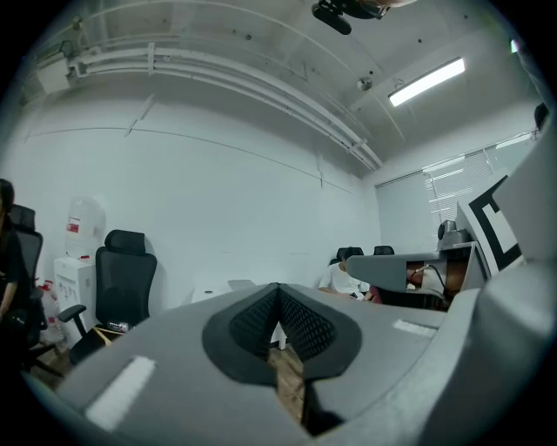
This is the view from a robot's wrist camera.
Q1. How far is the surface at (x=265, y=200) from where the picture was taken, in metres? Tell me briefly.
A1. The surface at (x=265, y=200) sits about 1.39 m away.

Q2. Of the surface at (x=160, y=258) and the surface at (x=193, y=173), which lies nearer to the camera? Tell me briefly.
A2. The surface at (x=160, y=258) is closer to the camera.

Q3. Find the real distance, not the image one, between the surface at (x=268, y=233) and the surface at (x=184, y=116). In metres, please. Tell me briefly.
A3. Close to 1.65 m.

Q4. What's the z-distance of the surface at (x=184, y=116) from the camera, in metres? Tell me briefly.
A4. 1.04 m from the camera.

Q5. Give me the depth of the surface at (x=386, y=242). In metres, please. Tell me briefly.
A5. It's 2.15 m away.

Q6. Tell me the distance from the viewpoint to the surface at (x=289, y=213). In metres, please. Tell me briefly.
A6. The surface at (x=289, y=213) sits about 1.53 m away.

Q7. Let me check the distance from the surface at (x=289, y=213) to the surface at (x=160, y=258). In metres, please. Tell me briefly.
A7. The distance is about 1.34 m.

Q8. The surface at (x=268, y=233) is how far from the camera, in metres? Tell me briefly.
A8. About 1.35 m from the camera.

